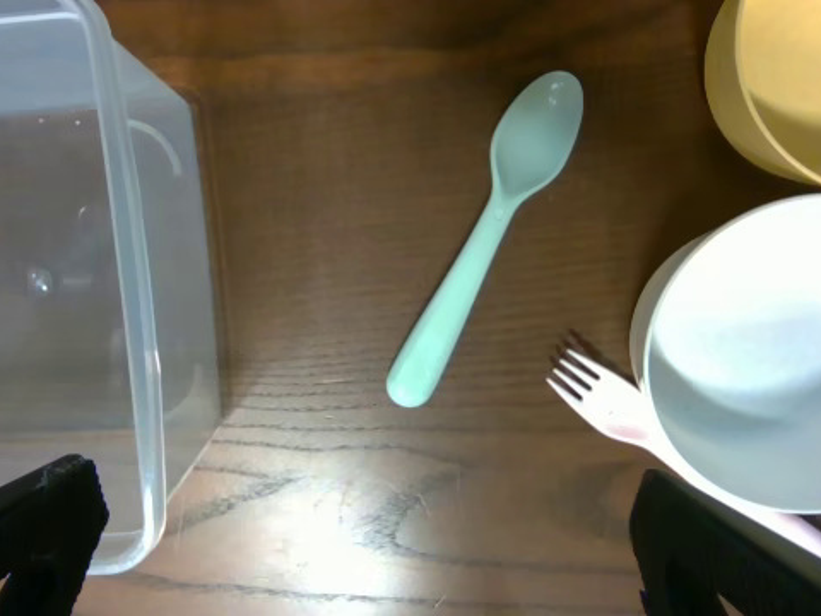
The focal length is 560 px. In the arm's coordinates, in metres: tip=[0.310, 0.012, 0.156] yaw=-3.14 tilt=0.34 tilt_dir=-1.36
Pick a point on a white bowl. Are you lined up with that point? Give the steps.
White bowl: at (772, 324)
Going straight down, the gripper lands at: (387, 347)
Error right in the picture ≈ 0.172 m
Error up in the picture ≈ 0.015 m
Picture right, in the arm's axes = (cos(yaw), sin(yaw)) = (cos(-3.14), sin(-3.14)) = (-1.000, -0.002)
Picture up, in the arm's axes = (-sin(yaw), cos(yaw)) = (0.002, -1.000)
Move = error right × picture right + error up × picture up = 0.172 × (-1.000, -0.002) + 0.015 × (0.002, -1.000) = (-0.172, -0.015) m
Goal = tip + move = (0.310, 0.012) + (-0.172, -0.015) = (0.138, -0.003) m
Length of the move = √((-0.172)² + (-0.015)²) = 0.173 m
Lined up (within 0.02 m)? 0.173 ≥ 0.02, so no
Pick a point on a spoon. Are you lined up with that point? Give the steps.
Spoon: at (541, 120)
Going straight down, the gripper lands at: (387, 347)
Error right in the picture ≈ 0.065 m
Error up in the picture ≈ 0.101 m
Picture right, in the arm's axes = (cos(yaw), sin(yaw)) = (cos(-3.14), sin(-3.14)) = (-1.000, -0.002)
Picture up, in the arm's axes = (-sin(yaw), cos(yaw)) = (0.002, -1.000)
Move = error right × picture right + error up × picture up = 0.065 × (-1.000, -0.002) + 0.101 × (0.002, -1.000) = (-0.065, -0.101) m
Goal = tip + move = (0.310, 0.012) + (-0.065, -0.101) = (0.245, -0.089) m
Length of the move = √((-0.065)² + (-0.101)²) = 0.120 m
Lined up (within 0.02 m)? 0.120 ≥ 0.02, so no
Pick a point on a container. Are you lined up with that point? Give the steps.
Container: at (16, 324)
Going straight down, the gripper lands at: (387, 347)
Error right in the picture ≈ -0.186 m
Error up in the picture ≈ 0.007 m
Picture right, in the arm's axes = (cos(yaw), sin(yaw)) = (cos(-3.14), sin(-3.14)) = (-1.000, -0.002)
Picture up, in the arm's axes = (-sin(yaw), cos(yaw)) = (0.002, -1.000)
Move = error right × picture right + error up × picture up = -0.186 × (-1.000, -0.002) + 0.007 × (0.002, -1.000) = (0.186, -0.007) m
Goal = tip + move = (0.310, 0.012) + (0.186, -0.007) = (0.496, 0.005) m
Length of the move = √(0.186² + (-0.007)²) = 0.186 m
Lined up (within 0.02 m)? 0.186 ≥ 0.02, so no
